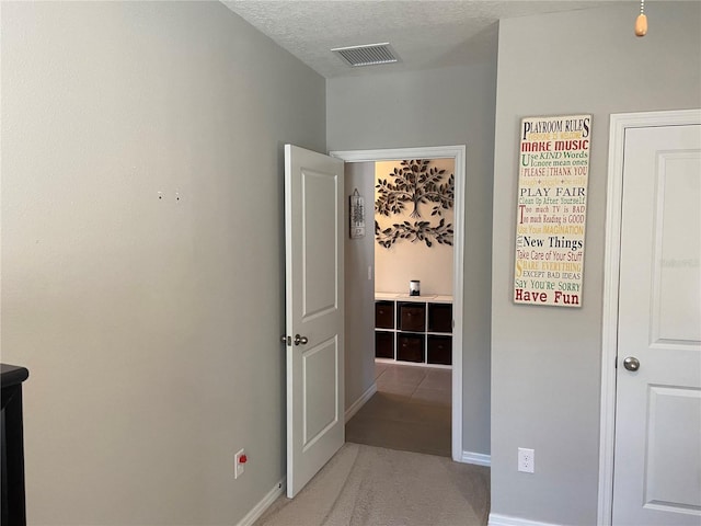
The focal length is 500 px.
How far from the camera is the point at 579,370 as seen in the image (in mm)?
2400

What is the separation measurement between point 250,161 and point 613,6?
1.83 meters

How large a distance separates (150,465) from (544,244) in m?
1.97

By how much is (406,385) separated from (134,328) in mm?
3613

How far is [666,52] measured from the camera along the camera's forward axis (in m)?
2.21

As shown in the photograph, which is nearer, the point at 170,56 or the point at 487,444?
the point at 170,56

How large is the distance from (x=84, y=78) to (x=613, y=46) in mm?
2196

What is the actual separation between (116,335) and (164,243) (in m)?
0.40

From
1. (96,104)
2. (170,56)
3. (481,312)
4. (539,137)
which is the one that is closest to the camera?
(96,104)

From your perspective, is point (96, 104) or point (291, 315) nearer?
point (96, 104)

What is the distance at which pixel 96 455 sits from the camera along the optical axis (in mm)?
1656

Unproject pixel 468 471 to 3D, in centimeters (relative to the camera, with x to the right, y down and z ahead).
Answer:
(75, 134, 320)

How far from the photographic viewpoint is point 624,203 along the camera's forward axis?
2.29m

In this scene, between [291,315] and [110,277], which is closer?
[110,277]

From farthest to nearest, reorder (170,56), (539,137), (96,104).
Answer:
(539,137) > (170,56) > (96,104)

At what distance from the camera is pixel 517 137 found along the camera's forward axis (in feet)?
7.98

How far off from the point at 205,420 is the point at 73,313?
88 cm

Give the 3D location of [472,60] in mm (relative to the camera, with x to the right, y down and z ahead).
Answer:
(758, -1255, 3096)

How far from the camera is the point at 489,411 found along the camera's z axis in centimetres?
327

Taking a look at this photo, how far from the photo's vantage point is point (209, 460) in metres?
2.25

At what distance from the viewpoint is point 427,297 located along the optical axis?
5770mm

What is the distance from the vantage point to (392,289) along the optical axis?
6133mm

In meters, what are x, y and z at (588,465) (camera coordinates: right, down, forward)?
(1.15, 0.98, 2.41)
